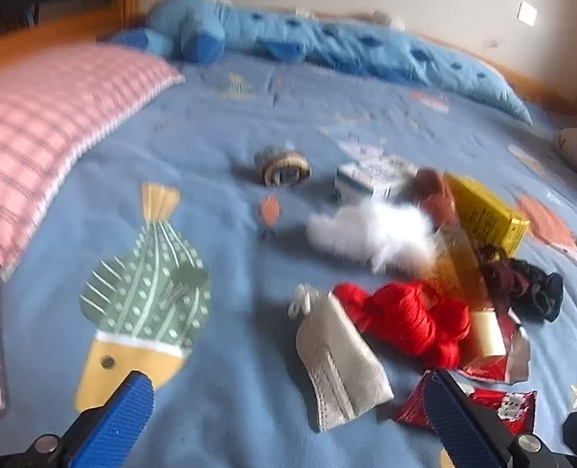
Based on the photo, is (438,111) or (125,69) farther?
(438,111)

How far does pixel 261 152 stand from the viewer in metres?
0.36

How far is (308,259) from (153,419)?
6.84 inches

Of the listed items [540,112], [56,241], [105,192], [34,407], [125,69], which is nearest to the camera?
[34,407]

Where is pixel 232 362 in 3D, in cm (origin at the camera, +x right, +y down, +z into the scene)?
(-3.6, 8.0, 19.7)

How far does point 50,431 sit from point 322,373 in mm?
174

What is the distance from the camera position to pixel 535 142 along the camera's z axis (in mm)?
840

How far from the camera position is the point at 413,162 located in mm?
481

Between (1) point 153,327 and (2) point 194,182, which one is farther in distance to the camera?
(2) point 194,182

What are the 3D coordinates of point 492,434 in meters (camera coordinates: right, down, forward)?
(0.054, 0.050, 0.063)

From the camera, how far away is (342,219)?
261 mm

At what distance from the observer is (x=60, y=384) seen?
0.528ft

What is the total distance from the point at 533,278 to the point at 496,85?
1.05 metres

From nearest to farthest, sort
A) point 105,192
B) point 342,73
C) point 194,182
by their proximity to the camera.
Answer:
point 105,192, point 194,182, point 342,73

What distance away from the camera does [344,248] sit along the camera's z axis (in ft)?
0.84

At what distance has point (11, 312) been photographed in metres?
0.19

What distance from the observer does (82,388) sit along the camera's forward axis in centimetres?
16.3

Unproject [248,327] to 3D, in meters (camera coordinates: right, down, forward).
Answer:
(-0.027, 0.063, 0.221)

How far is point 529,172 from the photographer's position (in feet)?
1.98

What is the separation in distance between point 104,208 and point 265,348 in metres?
0.21

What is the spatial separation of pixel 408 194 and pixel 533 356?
0.21m

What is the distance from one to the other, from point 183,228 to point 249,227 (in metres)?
0.06

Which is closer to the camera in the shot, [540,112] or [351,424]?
[351,424]
